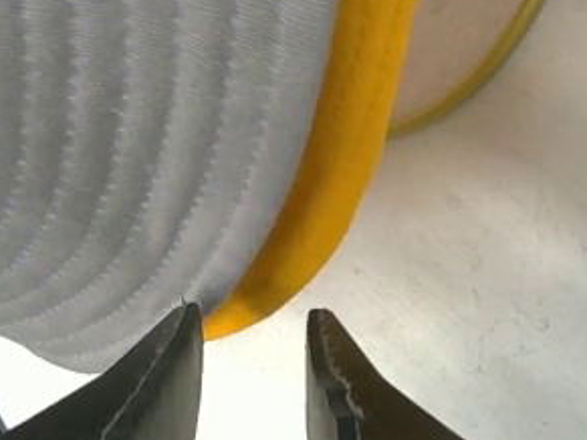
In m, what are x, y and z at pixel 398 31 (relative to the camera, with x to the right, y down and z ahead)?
(0.017, -0.031, 0.132)

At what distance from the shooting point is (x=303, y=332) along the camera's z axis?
27.1 cm

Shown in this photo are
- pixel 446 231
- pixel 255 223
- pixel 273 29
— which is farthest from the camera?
pixel 446 231

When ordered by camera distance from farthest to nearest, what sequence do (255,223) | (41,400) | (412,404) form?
(41,400) → (255,223) → (412,404)

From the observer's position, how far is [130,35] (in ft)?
0.420

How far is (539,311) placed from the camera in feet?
0.667

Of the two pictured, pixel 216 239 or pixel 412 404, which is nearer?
pixel 412 404

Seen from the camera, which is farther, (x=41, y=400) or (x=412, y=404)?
(x=41, y=400)

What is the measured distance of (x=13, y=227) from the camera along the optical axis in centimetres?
15.3

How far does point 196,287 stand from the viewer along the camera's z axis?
161 mm

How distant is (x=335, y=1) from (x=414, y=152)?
108 mm

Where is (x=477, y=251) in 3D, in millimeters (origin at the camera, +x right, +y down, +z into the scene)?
(50, 9, 215)

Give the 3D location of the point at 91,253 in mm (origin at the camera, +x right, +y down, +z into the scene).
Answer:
(-41, 7, 159)

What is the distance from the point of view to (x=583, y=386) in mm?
196

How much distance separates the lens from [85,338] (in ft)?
0.589

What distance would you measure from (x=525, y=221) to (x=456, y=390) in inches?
2.17

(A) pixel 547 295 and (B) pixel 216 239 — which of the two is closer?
(B) pixel 216 239

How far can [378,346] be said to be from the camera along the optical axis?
0.247 meters

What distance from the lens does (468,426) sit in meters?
0.224

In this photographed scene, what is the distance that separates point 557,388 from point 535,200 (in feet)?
0.159

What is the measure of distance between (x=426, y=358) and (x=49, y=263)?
11.9 centimetres

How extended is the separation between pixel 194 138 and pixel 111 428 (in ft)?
0.212

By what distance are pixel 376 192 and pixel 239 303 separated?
8.6 centimetres
